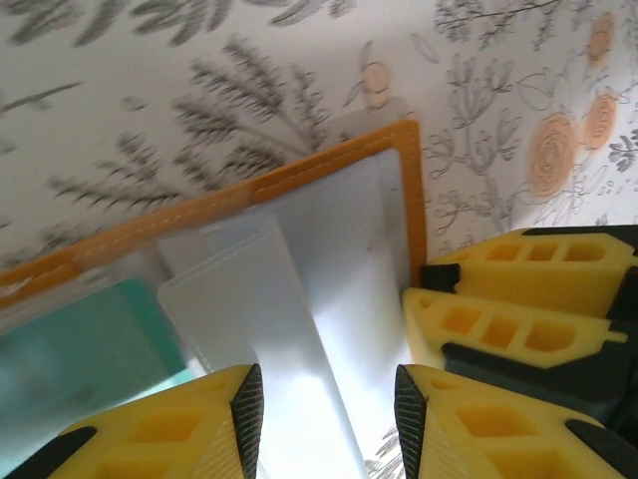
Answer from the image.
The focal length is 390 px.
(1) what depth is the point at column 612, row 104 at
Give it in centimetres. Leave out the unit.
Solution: 19.3
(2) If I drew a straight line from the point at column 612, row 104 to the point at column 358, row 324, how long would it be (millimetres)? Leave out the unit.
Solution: 177
